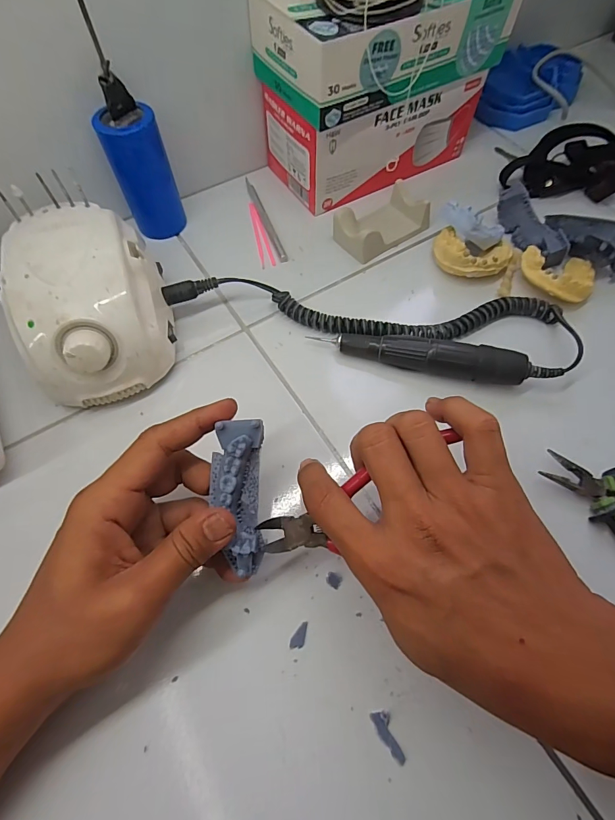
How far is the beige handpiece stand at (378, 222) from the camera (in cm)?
39.6
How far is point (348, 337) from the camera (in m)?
0.317
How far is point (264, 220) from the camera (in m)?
0.418
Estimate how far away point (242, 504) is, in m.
0.225
